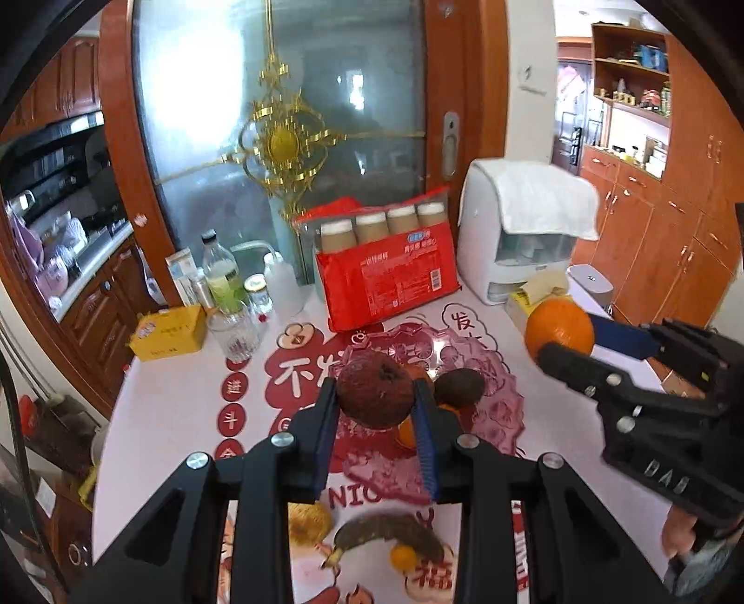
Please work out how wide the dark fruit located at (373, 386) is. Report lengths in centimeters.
3.0
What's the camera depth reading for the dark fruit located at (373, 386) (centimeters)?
10.3
